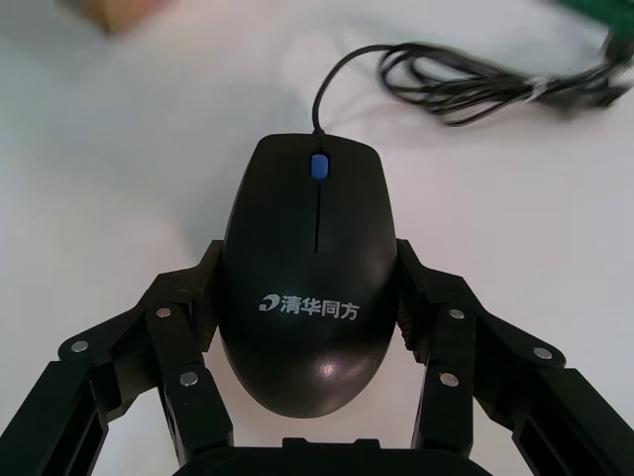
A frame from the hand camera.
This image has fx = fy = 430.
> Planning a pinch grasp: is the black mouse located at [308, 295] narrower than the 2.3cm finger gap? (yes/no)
No.
